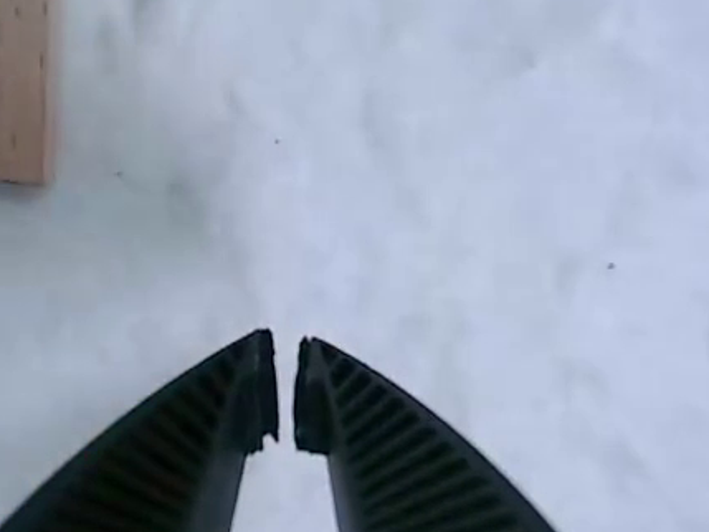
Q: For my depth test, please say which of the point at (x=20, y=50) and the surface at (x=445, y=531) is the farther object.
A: The point at (x=20, y=50).
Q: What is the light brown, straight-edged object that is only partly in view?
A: It appears to be a piece of wood, such as a block or a board.
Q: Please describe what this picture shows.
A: The picture shows two dark, ribbed gripper fingers above a pale, mottled surface with a few small dark specks, and part of a light brown, straight-edged object at the upper left.
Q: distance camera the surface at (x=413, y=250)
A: ~15.3 centimeters.
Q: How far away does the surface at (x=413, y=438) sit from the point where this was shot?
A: ~10.5 centimeters.
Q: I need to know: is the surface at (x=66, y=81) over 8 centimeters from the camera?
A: Yep.
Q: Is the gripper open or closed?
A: The gripper is nearly closed, with only a narrow gap between its fingertips.
